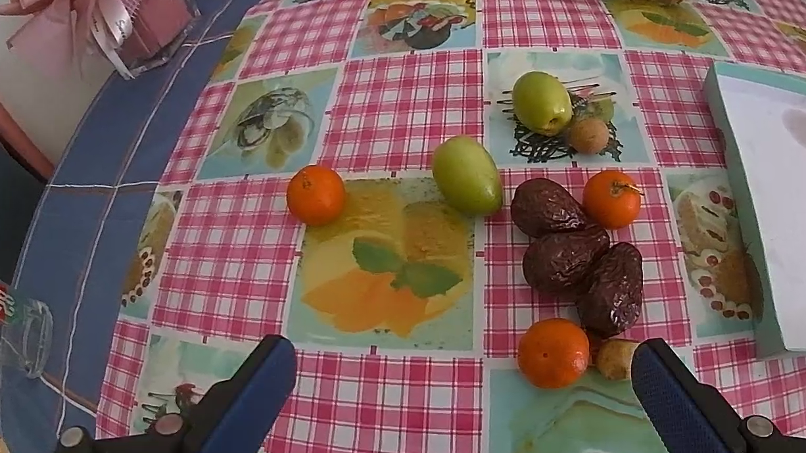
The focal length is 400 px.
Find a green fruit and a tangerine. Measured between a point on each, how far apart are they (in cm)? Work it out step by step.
Green fruit: pixel (466, 176), depth ≈ 23.0 cm
Tangerine: pixel (553, 348), depth ≈ 18.4 cm
Gap across the image ≈ 9.6 cm
Depth gap = 23.0 − 18.4 = 4.6 cm
Total distance = √(gap across the image² + depth gap²) = √(9.6² + 4.6²) = 10.6 cm
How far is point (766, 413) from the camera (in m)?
0.17
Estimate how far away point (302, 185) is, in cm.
23.8
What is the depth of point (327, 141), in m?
0.30
